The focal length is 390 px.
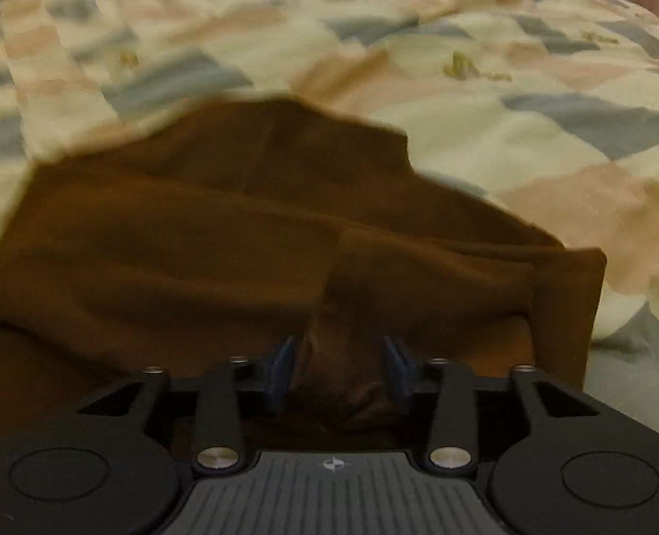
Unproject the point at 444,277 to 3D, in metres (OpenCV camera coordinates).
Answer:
(0.048, 0.004, 0.159)

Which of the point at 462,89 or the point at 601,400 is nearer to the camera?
the point at 601,400

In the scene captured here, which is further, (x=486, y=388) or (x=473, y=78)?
(x=473, y=78)

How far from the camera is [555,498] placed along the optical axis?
0.045 m

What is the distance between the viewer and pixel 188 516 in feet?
0.146

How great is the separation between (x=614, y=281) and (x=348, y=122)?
0.710 ft

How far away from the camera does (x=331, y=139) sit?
0.879 feet

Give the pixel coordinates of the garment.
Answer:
(235,224)

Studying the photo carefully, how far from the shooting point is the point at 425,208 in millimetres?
234

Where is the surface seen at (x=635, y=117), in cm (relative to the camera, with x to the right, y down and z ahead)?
(30.1, -14.6, 27.7)

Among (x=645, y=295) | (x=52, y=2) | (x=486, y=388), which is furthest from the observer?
(x=52, y=2)

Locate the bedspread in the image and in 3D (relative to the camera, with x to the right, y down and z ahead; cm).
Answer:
(549,84), at (23.2, -19.3, 33.5)

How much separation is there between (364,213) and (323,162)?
0.052 m

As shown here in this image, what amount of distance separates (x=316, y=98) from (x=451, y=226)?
17.0 centimetres

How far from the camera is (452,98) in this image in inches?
12.10

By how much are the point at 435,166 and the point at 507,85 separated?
0.538 feet

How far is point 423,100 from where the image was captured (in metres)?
0.307

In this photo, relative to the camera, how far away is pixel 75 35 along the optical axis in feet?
1.644

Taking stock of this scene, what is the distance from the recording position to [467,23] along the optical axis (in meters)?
0.402
